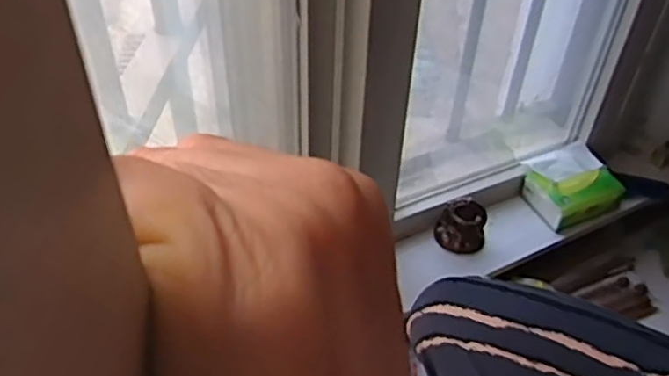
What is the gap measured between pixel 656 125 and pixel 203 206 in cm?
124.8

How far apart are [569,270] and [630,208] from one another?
0.493 ft

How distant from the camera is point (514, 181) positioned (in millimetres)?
1097

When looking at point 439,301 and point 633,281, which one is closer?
point 439,301

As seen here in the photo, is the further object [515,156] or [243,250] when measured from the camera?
[515,156]

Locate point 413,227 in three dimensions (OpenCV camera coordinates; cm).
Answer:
(12.6, 6.2, 105.6)

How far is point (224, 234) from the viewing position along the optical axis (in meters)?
0.088

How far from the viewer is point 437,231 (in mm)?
1061

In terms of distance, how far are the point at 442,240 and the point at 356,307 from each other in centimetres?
96.3

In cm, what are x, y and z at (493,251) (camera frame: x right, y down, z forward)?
(25.2, 10.1, 105.5)

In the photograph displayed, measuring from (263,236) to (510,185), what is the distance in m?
1.048

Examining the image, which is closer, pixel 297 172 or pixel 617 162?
pixel 297 172

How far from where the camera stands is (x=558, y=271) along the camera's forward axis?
3.581ft

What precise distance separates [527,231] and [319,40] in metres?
0.557

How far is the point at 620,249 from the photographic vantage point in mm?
1155

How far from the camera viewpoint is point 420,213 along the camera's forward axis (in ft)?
3.463

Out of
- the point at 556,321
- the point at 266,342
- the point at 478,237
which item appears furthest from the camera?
the point at 478,237

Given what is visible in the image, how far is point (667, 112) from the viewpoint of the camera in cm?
117.0

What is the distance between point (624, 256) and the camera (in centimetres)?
114.6

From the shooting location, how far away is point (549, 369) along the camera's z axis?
2.140ft

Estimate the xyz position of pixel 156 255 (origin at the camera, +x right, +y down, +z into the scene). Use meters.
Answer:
(-0.023, 0.009, 0.084)

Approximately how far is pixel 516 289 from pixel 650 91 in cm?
61.8

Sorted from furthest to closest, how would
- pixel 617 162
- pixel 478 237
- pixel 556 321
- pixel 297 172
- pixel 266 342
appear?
pixel 617 162
pixel 478 237
pixel 556 321
pixel 297 172
pixel 266 342
